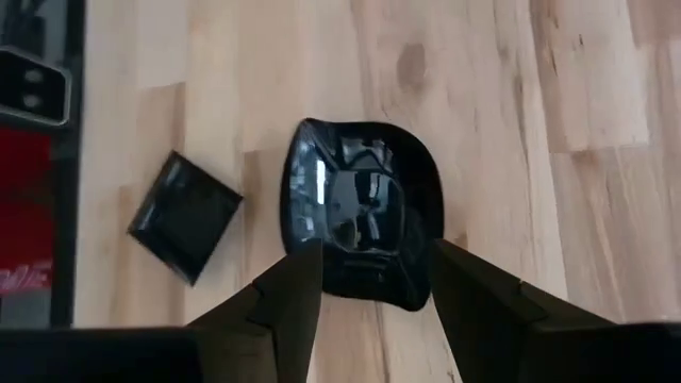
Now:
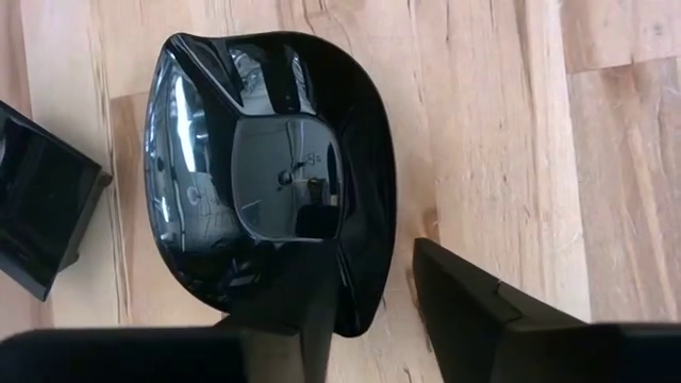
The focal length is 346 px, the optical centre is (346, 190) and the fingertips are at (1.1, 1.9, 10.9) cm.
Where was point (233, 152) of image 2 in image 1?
[333, 192]
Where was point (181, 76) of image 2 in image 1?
[308, 144]
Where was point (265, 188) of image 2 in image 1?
[350, 216]
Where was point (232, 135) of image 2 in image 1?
[333, 181]
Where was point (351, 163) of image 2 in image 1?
[413, 205]
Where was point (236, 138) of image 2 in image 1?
[335, 183]
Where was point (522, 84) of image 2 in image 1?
[522, 158]
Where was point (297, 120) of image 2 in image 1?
[376, 174]
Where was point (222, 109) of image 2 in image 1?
[329, 164]
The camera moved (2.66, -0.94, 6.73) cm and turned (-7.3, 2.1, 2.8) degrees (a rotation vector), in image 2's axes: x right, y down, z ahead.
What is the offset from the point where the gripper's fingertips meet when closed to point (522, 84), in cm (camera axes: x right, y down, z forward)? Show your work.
Match in image 1: (522, 158)
Lens distortion: small
With the camera's turn undone = (522, 158) rotated by (7.3, -2.1, -2.8) degrees = (507, 105)
Shift in y = 105 - 84 = 21 px
Pixels from centre = 105 - 190 = -85 px
Depth = (focal length × move down - pixels from centre × move ahead) / shift = (346 × (-0.94) - (-85) × 6.73) / 21 = (-325.24 - (-572.05)) / 21 = 246.81 / 21 = 11.8 cm
Right of the camera = (x - centre x) × depth / focal length = (522 - 346) × 11.8 / 346 = 6.0 cm
Down from the camera = (y - centre y) × depth / focal length = (84 - 190) × 11.8 / 346 = -3.6 cm
From the fingertips = (right, down, depth) - fingertips = (6.0, -3.6, 11.8) - (1.1, 1.9, 10.9) = (4.9, -5.5, 0.9) cm
Between the fingers? no
